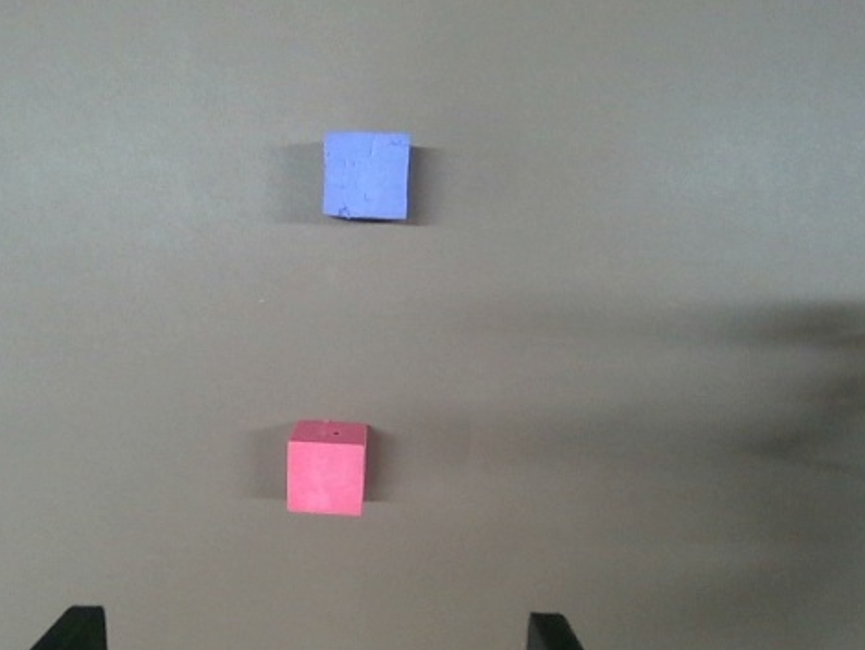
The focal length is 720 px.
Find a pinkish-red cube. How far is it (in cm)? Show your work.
Location: (326, 450)
Endpoints: (323, 512), (329, 421)
Apparent size = √((329 − 323)² + (512 − 421)²) = 91 px
Physical size ≈ 7.4 cm
Distance from the camera = focal length × physical size / apparent size = 720 × 7.4 / 91 = 58.5 cm
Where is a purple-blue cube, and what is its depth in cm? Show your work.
Location: (367, 164)
Endpoints: (364, 217), (367, 132)
Apparent size = √((367 − 364)² + (217 − 132)²) = 85 px
Physical size ≈ 5.9 cm
Distance from the camera = focal length × physical size / apparent size = 720 × 5.9 / 85 = 50.0 cm
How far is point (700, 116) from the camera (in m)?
0.548
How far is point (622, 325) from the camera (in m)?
0.584
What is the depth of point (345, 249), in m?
0.578
